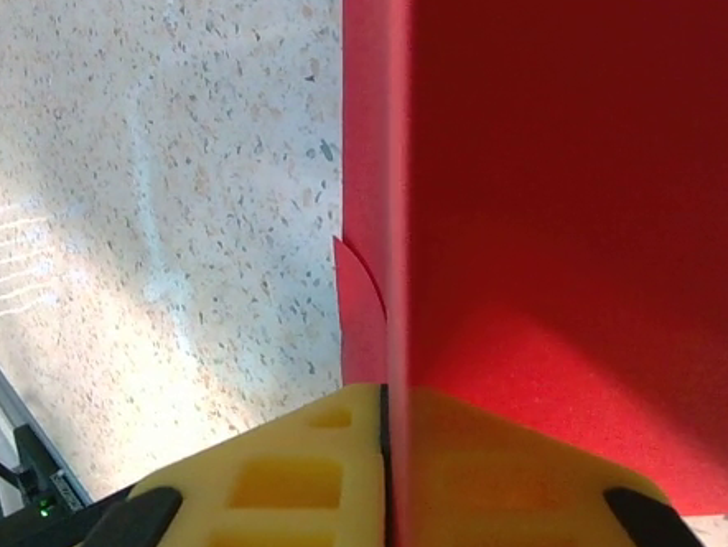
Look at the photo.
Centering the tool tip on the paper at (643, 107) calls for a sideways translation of 32 millimetres to the right.
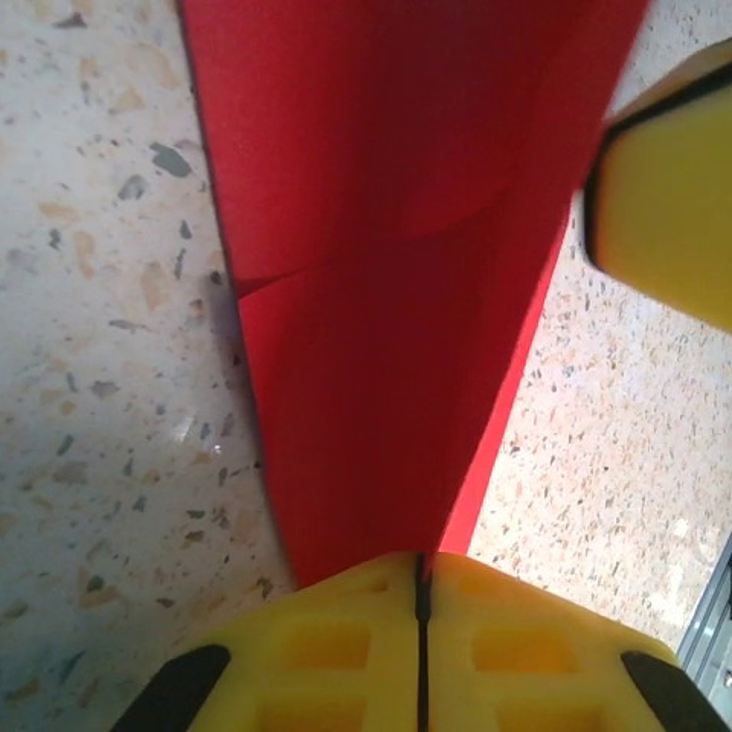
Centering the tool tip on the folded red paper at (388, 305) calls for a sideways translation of 6 millimetres to the left.
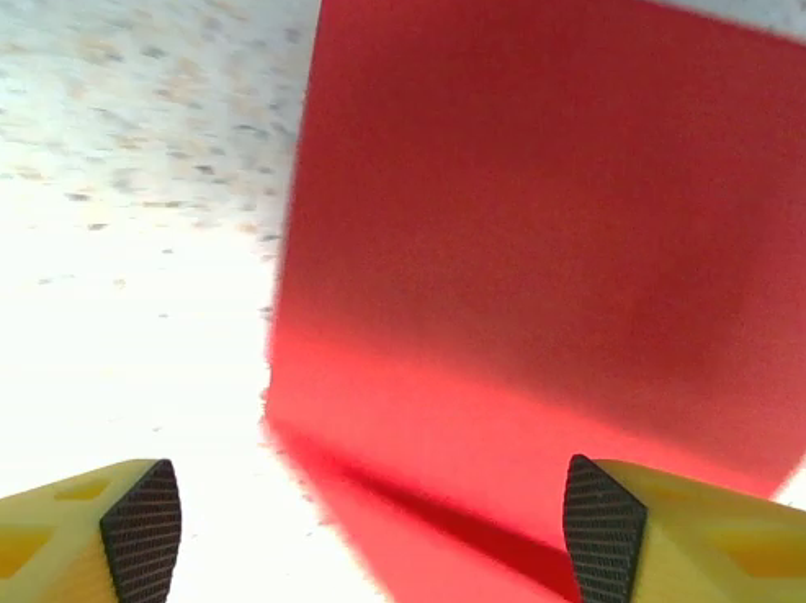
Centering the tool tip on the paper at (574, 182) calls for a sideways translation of 40 millimetres to the right.
